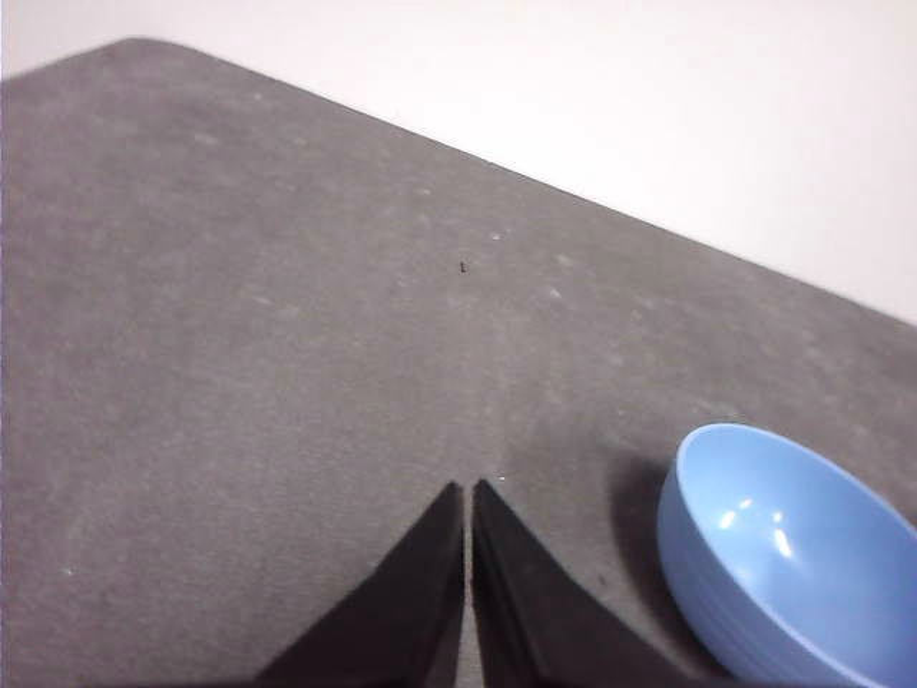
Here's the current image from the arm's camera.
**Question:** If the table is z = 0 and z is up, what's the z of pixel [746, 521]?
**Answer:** 1.7 centimetres

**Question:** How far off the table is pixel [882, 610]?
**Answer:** 2.7 centimetres

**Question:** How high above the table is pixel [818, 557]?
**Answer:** 2.1 centimetres

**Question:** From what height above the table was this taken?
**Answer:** 20.5 centimetres

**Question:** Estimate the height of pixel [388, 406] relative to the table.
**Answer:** 0.0 centimetres

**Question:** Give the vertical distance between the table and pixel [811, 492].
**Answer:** 4.0 centimetres

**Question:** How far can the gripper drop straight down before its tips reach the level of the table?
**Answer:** 11.9 centimetres

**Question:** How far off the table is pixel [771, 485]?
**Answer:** 3.4 centimetres

